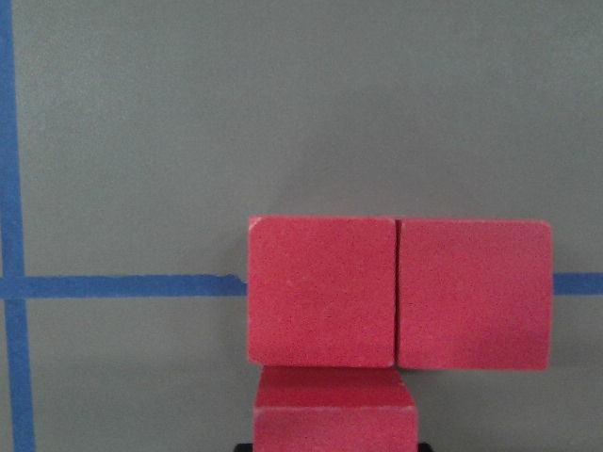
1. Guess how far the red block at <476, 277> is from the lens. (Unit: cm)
14.6 centimeters.
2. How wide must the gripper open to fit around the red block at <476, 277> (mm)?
51 millimeters.
